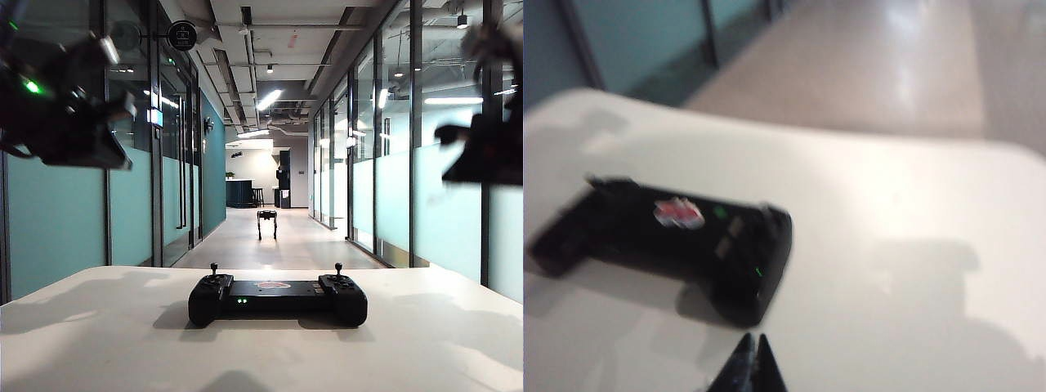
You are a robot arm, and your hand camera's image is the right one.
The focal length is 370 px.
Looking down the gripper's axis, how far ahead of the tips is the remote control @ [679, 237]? It's 19.5 centimeters.
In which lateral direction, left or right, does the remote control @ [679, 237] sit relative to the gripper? Easy: left.
